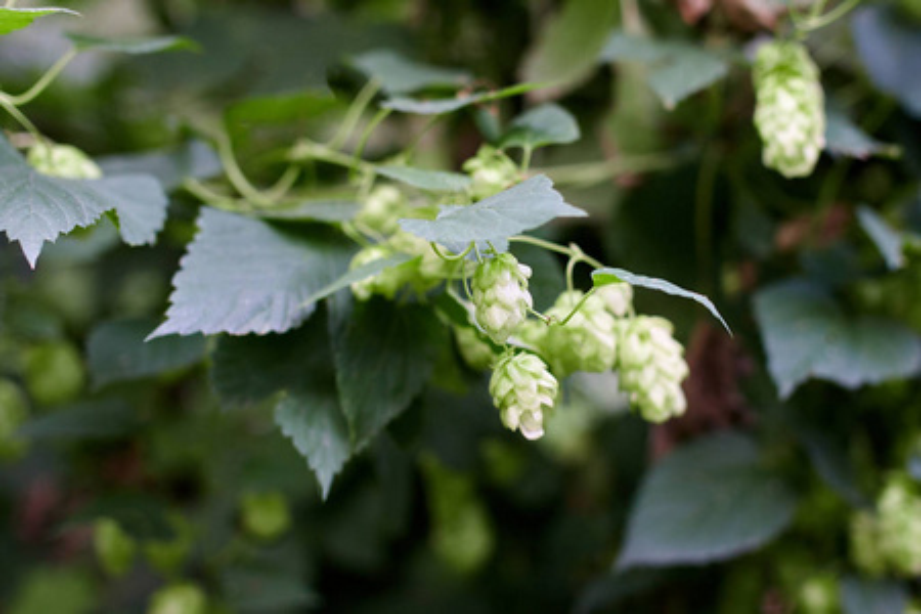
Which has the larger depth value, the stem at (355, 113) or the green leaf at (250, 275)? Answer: stem
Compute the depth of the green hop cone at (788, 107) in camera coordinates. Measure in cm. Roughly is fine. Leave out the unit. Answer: 34
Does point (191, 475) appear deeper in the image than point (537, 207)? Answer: yes
